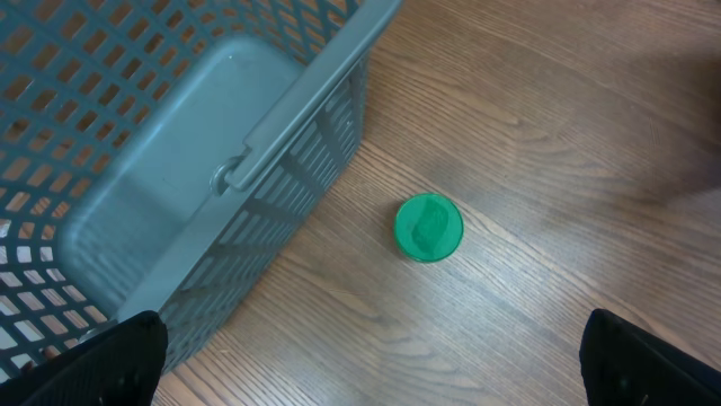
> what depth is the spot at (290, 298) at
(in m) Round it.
0.43
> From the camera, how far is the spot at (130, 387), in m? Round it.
0.08
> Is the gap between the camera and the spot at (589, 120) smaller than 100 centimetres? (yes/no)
Yes.
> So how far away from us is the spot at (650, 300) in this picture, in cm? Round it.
39
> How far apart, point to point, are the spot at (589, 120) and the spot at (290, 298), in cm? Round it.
41
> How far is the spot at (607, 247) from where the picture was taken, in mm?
406
